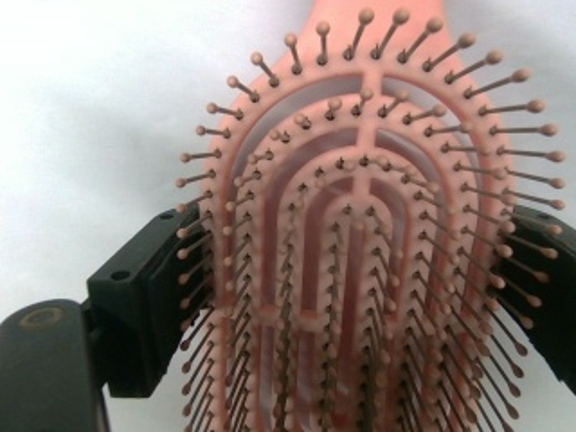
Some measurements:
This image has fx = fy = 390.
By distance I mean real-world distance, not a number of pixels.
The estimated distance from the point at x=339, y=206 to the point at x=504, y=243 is 3.6 cm.
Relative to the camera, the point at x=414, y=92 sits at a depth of 6.7 cm.
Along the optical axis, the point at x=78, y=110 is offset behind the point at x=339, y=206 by 3.1 cm.
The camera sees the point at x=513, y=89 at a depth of 8.9 cm.
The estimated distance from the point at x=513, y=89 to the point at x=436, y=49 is 3.6 cm.
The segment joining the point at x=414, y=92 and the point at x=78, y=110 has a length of 8.2 cm.
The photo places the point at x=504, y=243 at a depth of 7.6 cm.
